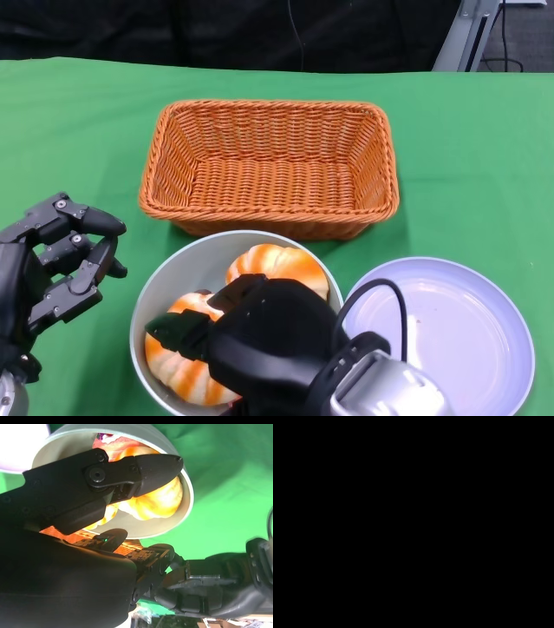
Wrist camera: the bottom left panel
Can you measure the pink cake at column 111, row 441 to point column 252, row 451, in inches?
approx 7.8 in
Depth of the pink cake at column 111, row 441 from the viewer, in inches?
It's 8.1 in away.
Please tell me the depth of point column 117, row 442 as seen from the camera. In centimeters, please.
It's 20.6 cm away.
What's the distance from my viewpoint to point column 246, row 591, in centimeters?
The depth is 17.2 cm.
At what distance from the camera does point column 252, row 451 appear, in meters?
It's 0.234 m away.
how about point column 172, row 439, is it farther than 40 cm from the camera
No
